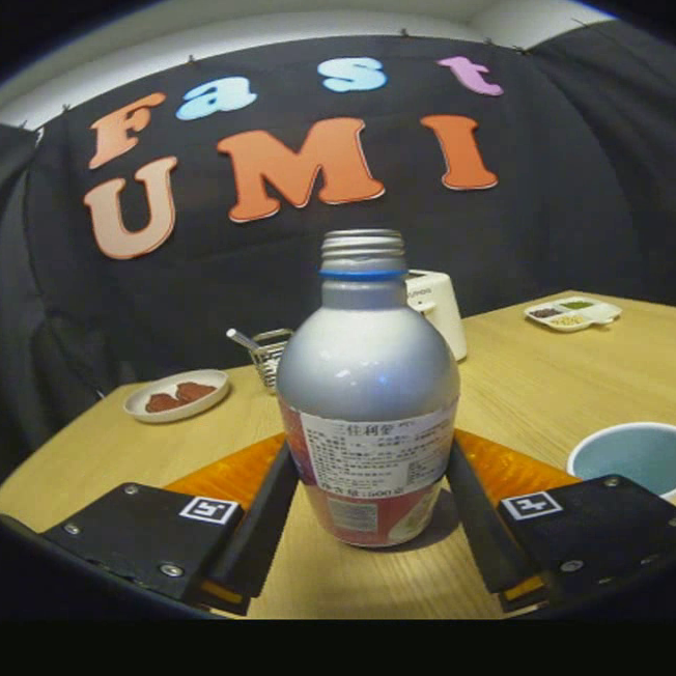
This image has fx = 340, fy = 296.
viewer distance to the uncapped bottle at (366,396): 3.7 in
the uncapped bottle at (366,396) width across: 2.4 in
